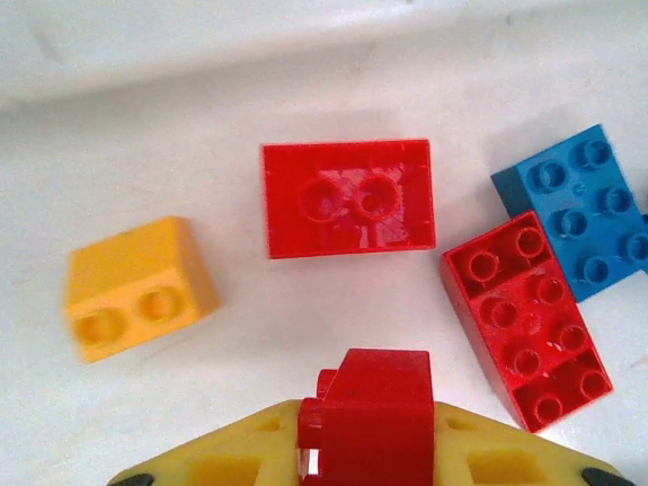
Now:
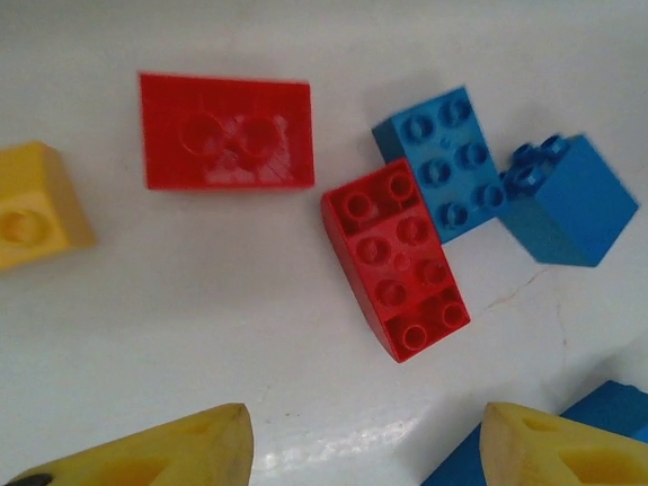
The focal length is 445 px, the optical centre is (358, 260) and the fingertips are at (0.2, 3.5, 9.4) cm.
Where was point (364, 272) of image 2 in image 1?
[489, 336]
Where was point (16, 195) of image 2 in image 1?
[153, 274]
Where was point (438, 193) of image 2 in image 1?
[572, 246]
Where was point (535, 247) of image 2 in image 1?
out of view
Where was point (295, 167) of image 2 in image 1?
[415, 226]
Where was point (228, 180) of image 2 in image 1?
[346, 244]
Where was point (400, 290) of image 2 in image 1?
[530, 355]
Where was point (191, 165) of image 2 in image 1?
[309, 231]
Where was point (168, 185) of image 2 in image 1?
[288, 253]
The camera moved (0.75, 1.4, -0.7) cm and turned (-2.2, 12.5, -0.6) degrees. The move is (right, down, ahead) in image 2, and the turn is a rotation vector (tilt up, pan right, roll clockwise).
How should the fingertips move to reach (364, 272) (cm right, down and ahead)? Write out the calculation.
Match in image 1: (489, 336)
Lens distortion: small
With the camera's turn undone = (489, 336) rotated by (2.2, -12.5, 0.6) degrees = (387, 317)
Disparity in y = 317 - 272 = 45 px
Pixels from centre = 317 - 260 = 57 px
Depth = (focal length * move down - pixels from centre * move ahead) / disparity = (445 * 1.4 - 57 * (-0.7)) / 45 = (623 - (-39.9)) / 45 = 662.9 / 45 = 14.7 cm
Right of the camera = (x - centre x) * depth / focal length = (364 - 358) * 14.7 / 445 = 0.2 cm
Down from the camera = (y - centre y) * depth / focal length = (272 - 260) * 14.7 / 445 = 0.4 cm
From the fingertips = (right, down, depth) - fingertips = (0.2, 0.4, 14.7) - (0.2, 3.5, 9.4) = (0.0, -3.1, 5.3) cm
Would closing now pinch that exact spot? no
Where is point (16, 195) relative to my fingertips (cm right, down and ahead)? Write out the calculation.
Match in image 1: (153, 274)
Lens distortion: small
With the camera's turn undone = (153, 274) rotated by (2.2, -12.5, 0.6) degrees = (20, 255)
Disparity in y = 255 - 195 = 60 px
Pixels from centre = 255 - 260 = -5 px
Depth = (focal length * move down - pixels from centre * move ahead) / disparity = (445 * 1.4 - (-5) * (-0.7)) / 60 = (623 - 3.5) / 60 = 619.5 / 60 = 10.3 cm
Right of the camera ~ -8.1 cm
Down from the camera ~ -1.5 cm
From the fingertips = (right, down, depth) - fingertips = (-8.1, -1.5, 10.3) - (0.2, 3.5, 9.4) = (-8.3, -5.0, 0.9) cm
Would closing now pinch that exact spot? no
